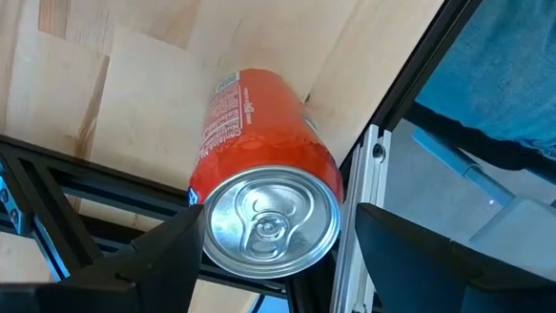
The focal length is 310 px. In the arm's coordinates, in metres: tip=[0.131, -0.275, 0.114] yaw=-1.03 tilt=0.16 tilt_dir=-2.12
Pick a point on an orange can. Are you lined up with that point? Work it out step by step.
Orange can: at (262, 134)
Where the gripper would land: (282, 213)
Gap right in the image ≈ -0.005 m
Gap up in the image ≈ 0.024 m
Image right, in the arm's axes = (cos(yaw), sin(yaw)) = (cos(-1.03), sin(-1.03)) = (0.515, -0.857)
Image up, in the arm's axes = (-sin(yaw), cos(yaw)) = (0.857, 0.515)
Move = gap right · image right + gap up · image up = -0.005 · (0.515, -0.857) + 0.024 · (0.857, 0.515) = (0.018, 0.017) m
Goal = tip + move = (0.131, -0.275) + (0.018, 0.017) = (0.149, -0.258) m
Length of the move = √(0.018² + 0.017²) = 0.025 m
Lined up (within 0.02 m)? 0.025 ≥ 0.02, so no
